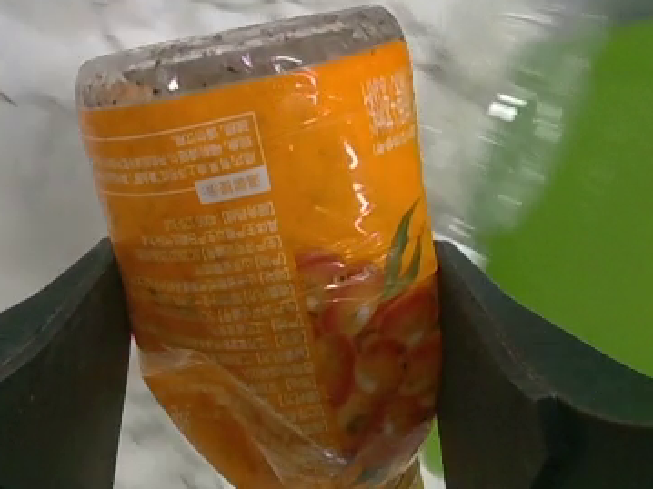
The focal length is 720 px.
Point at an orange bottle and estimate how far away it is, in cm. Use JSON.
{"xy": [257, 157], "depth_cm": 10.6}
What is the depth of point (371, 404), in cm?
11.9
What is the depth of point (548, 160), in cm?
33.5
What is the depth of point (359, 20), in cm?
11.7
